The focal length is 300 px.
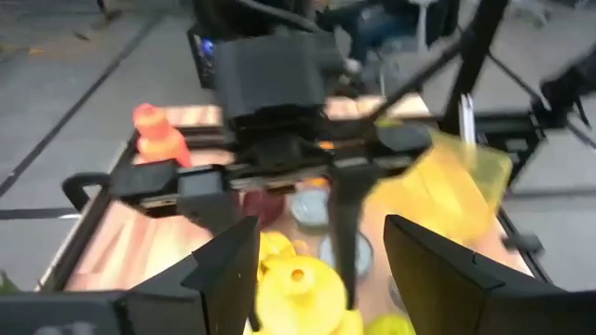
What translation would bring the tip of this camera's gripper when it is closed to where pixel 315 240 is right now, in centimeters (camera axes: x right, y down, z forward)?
(1.6, 10.1, 40.9)

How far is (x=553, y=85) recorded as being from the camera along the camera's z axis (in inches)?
25.68

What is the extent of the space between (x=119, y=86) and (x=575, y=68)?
3.110 m

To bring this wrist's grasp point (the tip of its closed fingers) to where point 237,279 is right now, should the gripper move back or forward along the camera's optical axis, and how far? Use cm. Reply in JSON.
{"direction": "back", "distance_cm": 3.4}

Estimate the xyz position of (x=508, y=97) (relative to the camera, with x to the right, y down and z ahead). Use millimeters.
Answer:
(1630, -571, 2328)

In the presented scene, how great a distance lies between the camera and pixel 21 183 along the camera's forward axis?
6.199ft

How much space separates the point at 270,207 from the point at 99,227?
325mm

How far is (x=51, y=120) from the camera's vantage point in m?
2.379

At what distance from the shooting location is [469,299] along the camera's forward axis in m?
0.063

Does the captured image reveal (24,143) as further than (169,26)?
No

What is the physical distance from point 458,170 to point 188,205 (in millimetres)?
591

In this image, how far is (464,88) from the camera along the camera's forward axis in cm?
61.8

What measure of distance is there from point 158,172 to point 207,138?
1.907 ft

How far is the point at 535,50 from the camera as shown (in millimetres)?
2884

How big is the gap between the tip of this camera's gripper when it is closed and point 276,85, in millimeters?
66

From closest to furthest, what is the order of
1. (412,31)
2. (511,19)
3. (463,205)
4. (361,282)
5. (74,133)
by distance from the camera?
(361,282), (463,205), (412,31), (74,133), (511,19)

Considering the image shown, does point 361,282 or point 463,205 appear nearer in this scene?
point 361,282

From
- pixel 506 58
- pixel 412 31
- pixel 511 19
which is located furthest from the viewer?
pixel 511 19

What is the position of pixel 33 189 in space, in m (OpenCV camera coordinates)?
(-1.652, 0.118, 1.853)

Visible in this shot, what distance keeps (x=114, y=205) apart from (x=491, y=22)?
777 millimetres

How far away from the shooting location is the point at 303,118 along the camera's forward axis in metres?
0.167

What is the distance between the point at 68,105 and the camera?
8.293 feet

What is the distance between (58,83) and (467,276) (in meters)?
3.689

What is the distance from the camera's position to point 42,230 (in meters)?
1.632

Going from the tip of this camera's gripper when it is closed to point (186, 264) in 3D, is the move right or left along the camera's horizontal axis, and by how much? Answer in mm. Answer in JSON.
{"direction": "left", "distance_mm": 36}

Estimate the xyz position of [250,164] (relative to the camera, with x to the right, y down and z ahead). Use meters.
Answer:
(-0.029, -0.004, 0.180)
